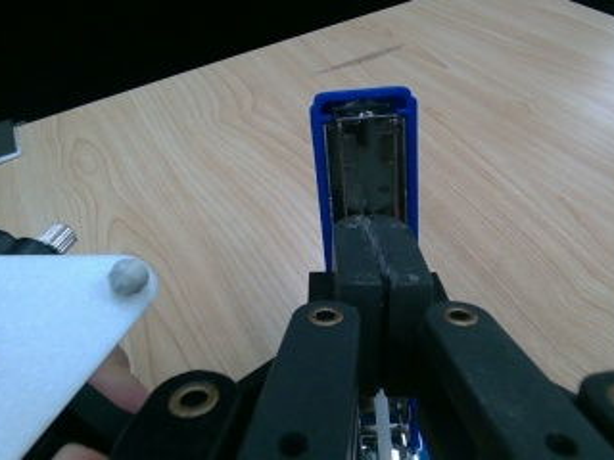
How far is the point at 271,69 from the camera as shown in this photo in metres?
0.36

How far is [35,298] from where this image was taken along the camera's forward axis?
5.7cm

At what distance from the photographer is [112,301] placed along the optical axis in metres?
0.06

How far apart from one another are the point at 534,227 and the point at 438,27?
25.1 cm

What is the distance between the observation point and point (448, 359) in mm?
61

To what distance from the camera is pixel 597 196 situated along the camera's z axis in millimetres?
230

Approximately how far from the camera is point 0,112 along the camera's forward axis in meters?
0.42

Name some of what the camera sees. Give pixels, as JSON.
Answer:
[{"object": "lid", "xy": [365, 163]}]

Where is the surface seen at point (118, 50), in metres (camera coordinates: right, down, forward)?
(-0.192, -0.183, 0.436)

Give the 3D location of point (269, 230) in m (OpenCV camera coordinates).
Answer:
(-0.021, 0.001, 0.237)

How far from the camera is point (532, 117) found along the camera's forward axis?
0.28 meters

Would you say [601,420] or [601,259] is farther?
[601,259]

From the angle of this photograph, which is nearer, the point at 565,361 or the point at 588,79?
the point at 565,361

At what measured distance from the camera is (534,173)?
0.25m

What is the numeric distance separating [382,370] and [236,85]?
310 millimetres

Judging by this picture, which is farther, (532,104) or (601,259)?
(532,104)

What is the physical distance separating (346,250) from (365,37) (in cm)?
34.9

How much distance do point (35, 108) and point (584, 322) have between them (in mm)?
499
